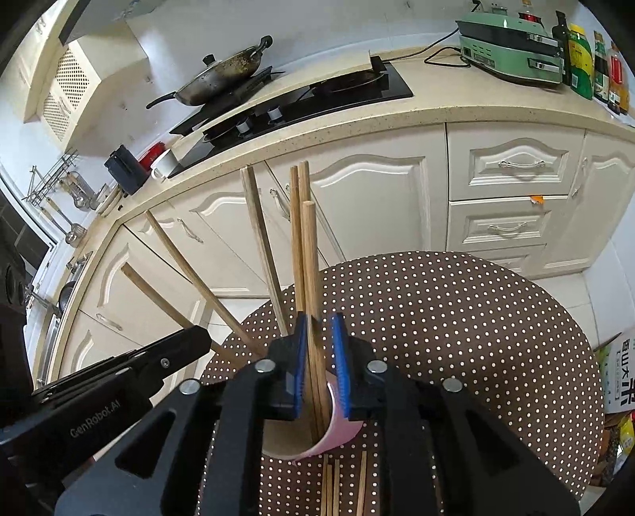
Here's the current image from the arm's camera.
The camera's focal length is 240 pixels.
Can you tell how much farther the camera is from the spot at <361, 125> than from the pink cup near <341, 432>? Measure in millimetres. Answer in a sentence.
Subtracting the depth of the pink cup near <341, 432> from that of the spot at <361, 125> gives 252 millimetres.
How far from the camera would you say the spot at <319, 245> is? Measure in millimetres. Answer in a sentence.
The spot at <319, 245> has a depth from the camera of 745 millimetres.
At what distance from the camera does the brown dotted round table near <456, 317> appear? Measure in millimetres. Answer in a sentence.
The brown dotted round table near <456, 317> sits 230 millimetres from the camera.
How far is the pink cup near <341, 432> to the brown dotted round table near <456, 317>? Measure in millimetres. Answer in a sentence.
The estimated distance from the brown dotted round table near <456, 317> to the pink cup near <341, 432> is 170 millimetres.
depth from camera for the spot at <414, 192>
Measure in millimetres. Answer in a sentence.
The distance between the lens and the spot at <414, 192> is 520 millimetres.
